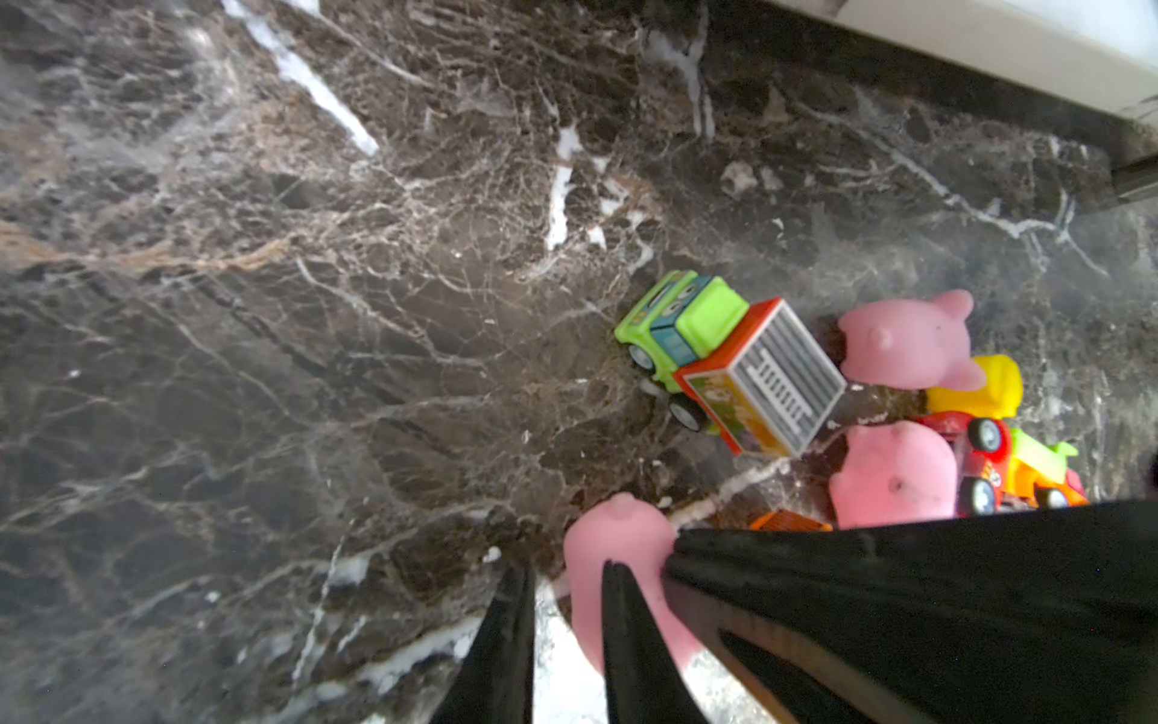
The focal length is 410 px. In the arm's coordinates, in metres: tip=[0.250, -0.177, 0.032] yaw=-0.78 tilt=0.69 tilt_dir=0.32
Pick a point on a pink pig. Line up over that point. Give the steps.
Pink pig: at (906, 335)
Where the gripper would land: (543, 552)
Error right in the image: about 0.119 m
Error up in the image: about 0.060 m
Image right, in the arm's axes = (cos(yaw), sin(yaw)) = (cos(-0.78), sin(-0.78)) = (0.711, -0.703)
Image up, in the arm's axes = (-sin(yaw), cos(yaw)) = (0.703, 0.711)
Move = error right * image right + error up * image up = 0.119 * (0.711, -0.703) + 0.060 * (0.703, 0.711) = (0.127, -0.041) m
Target = tip + move = (0.250, -0.177) + (0.127, -0.041) = (0.377, -0.218) m
Length of the move = sqrt(0.127^2 + (-0.041)^2) = 0.133 m
Already lined up (within 0.02 m)? 0.133 >= 0.02, so no
